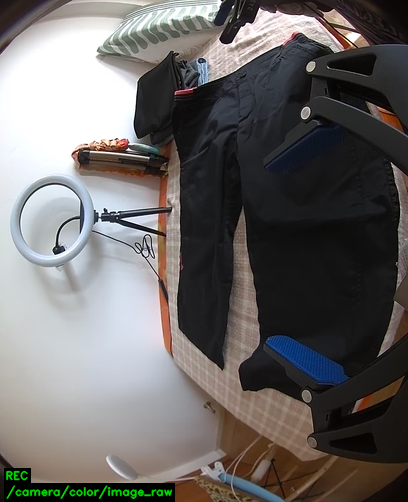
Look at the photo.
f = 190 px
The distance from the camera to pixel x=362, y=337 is 15.1 centimetres.
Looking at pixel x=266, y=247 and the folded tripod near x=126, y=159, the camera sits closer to pixel x=266, y=247.
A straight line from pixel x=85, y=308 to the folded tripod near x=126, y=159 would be 48.7 centimetres long.
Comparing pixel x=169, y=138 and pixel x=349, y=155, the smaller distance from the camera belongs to pixel x=349, y=155.
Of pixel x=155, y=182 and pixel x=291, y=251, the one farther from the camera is pixel x=155, y=182.
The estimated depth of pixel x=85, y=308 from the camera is 51.4 centimetres.
